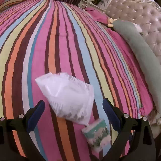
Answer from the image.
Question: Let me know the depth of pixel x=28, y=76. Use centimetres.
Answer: 12.5

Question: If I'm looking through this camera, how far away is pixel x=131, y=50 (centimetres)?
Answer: 39.6

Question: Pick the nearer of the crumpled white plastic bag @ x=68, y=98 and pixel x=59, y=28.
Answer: crumpled white plastic bag @ x=68, y=98

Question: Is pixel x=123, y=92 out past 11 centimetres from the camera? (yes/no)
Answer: Yes.

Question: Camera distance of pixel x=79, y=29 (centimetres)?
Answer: 29.3

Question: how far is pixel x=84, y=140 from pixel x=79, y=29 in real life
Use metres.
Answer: 0.398

